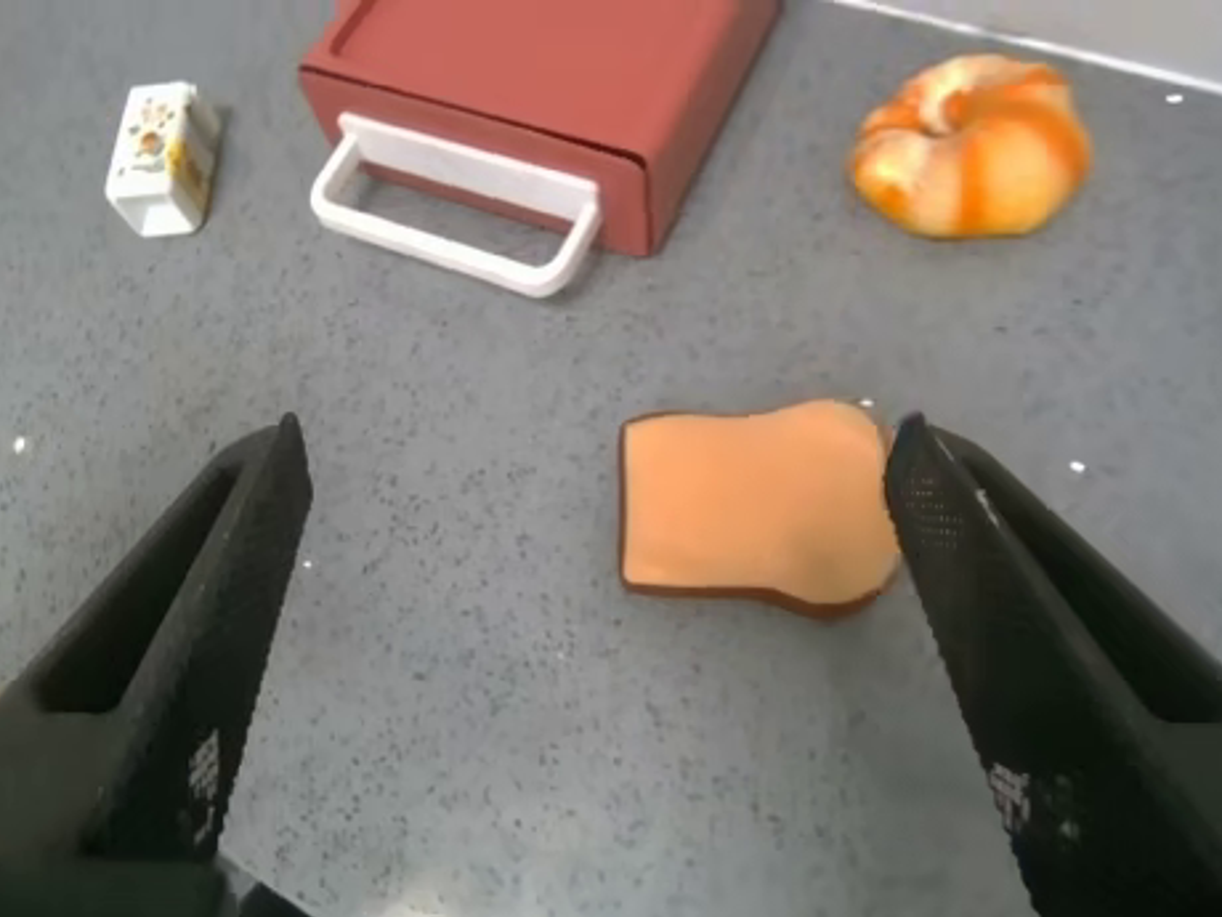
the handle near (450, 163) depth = 440 millimeters
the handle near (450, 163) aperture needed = 61 millimeters
